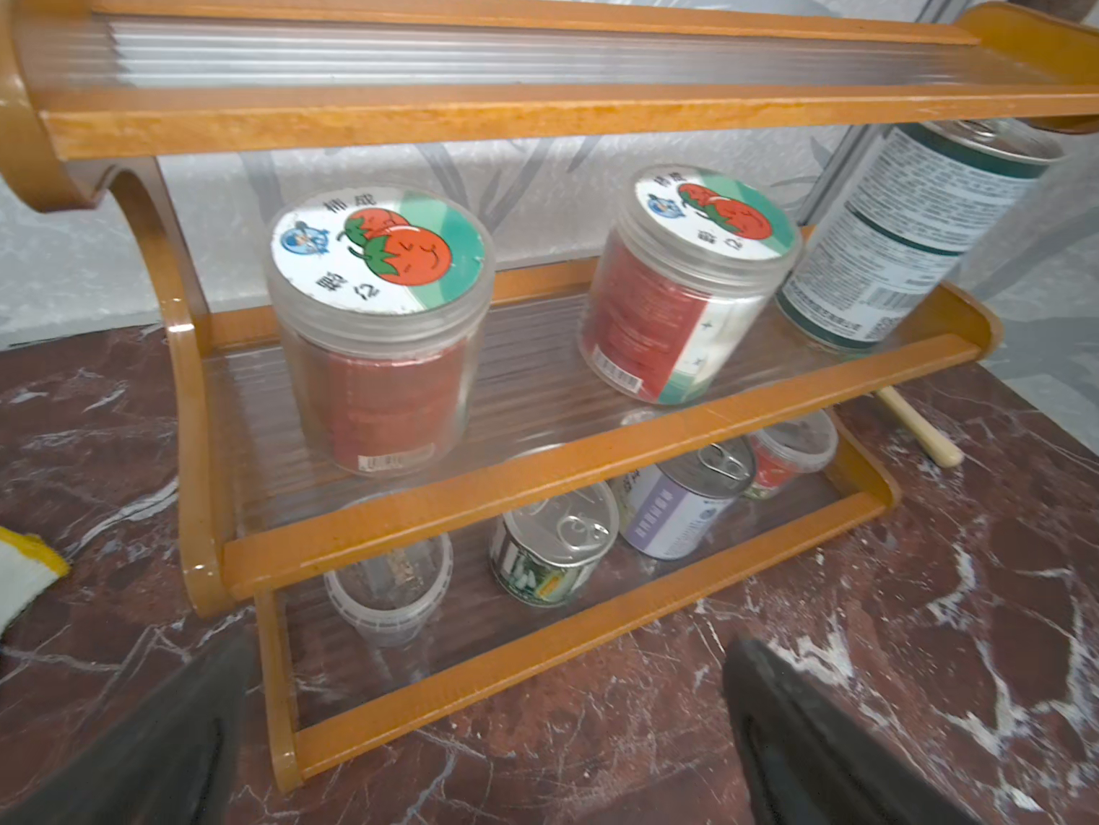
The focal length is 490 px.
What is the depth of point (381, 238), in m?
0.179
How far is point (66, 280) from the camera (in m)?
0.444
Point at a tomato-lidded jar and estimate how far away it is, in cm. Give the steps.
Location: (703, 245)
Opposite edges: (605, 248), (753, 321)
Size in the image = √((753 - 605)² + (321 - 248)²) = 165 px
True size ≈ 7.5 cm
Distance from the camera = focal length × true size / size in the image = 490 × 7.5 / 165 = 22.3 cm
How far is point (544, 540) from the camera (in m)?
0.291
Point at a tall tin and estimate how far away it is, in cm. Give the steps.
Location: (949, 173)
Opposite edges: (864, 173), (956, 262)
Size in the image = √((956 - 864)² + (262 - 173)²) = 128 px
True size ≈ 6.8 cm
Distance from the camera = focal length × true size / size in the image = 490 × 6.8 / 128 = 26.0 cm
